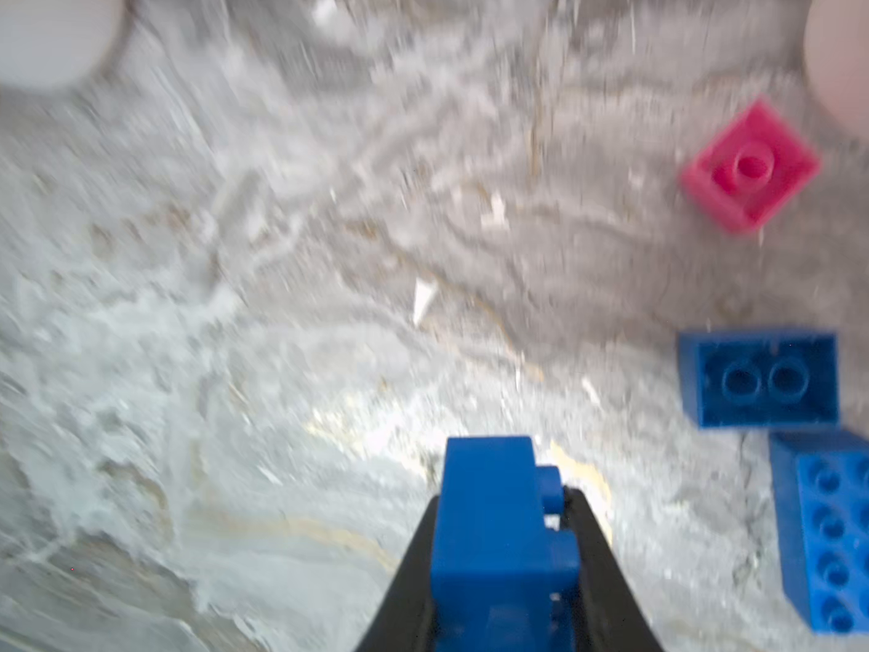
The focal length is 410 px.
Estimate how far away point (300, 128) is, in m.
0.192
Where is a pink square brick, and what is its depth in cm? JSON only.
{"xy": [749, 165], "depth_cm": 15.0}
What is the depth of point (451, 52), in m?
0.181
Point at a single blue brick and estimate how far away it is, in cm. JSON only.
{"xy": [495, 564], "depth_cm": 6.3}
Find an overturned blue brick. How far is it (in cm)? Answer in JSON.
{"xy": [762, 379], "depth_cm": 15.2}
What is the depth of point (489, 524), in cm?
7.0
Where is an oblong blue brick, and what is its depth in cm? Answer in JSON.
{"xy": [839, 533], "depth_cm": 14.8}
